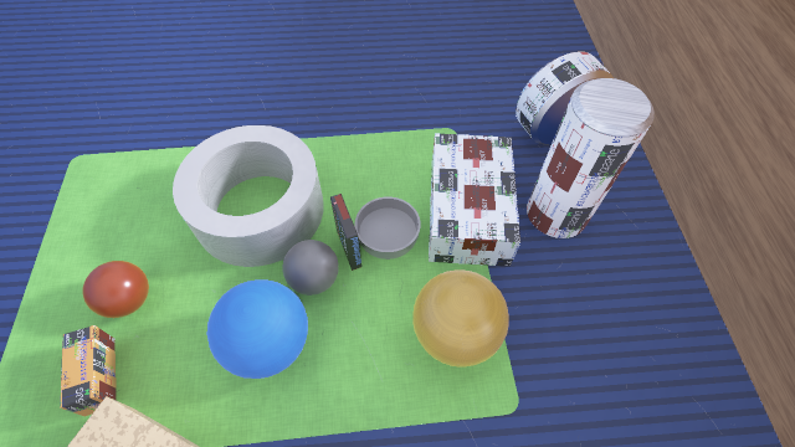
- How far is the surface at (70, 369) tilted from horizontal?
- About 0 degrees.
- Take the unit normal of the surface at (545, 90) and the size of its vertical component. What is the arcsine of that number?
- About 41 degrees.
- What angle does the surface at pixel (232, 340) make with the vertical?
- About 54 degrees.
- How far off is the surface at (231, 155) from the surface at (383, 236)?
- About 148 millimeters.
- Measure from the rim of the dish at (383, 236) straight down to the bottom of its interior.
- About 13 millimeters.
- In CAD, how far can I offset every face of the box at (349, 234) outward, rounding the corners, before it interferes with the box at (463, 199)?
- About 55 millimeters.
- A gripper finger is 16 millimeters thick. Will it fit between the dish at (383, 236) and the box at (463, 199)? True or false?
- False.
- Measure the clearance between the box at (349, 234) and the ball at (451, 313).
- About 59 millimeters.
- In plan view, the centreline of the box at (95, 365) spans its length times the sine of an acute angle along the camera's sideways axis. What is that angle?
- About 20 degrees.
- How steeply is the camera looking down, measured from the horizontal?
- About 57 degrees.
